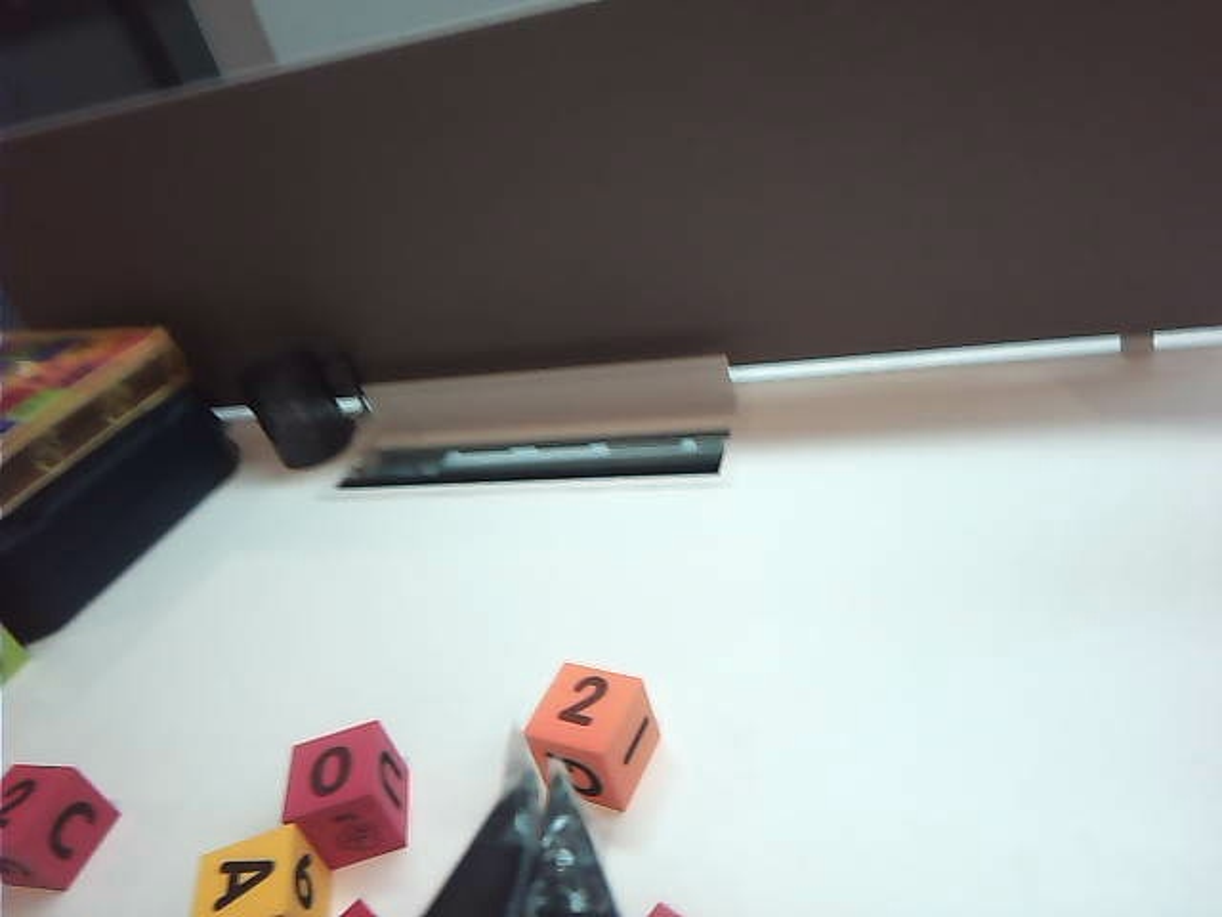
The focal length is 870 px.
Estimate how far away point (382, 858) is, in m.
0.48
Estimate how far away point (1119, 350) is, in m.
0.71
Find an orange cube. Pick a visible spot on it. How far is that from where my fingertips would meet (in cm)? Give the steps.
Where the fingertips would meet: at (540, 793), depth ≈ 9.6 cm
Orange cube: at (594, 732), depth ≈ 45.4 cm
Forward = object depth - fingertip depth = 45.4 - 9.6 = 35.8 cm
Right of the fingertips ≈ -0.5 cm
Down from the fingertips ≈ 10.8 cm
Distance = sqrt(forward^2 + right^2 + down^2) = sqrt(35.8^2 + (-0.5)^2 + 10.8^2) = 37.4 cm
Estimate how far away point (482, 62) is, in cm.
66.6
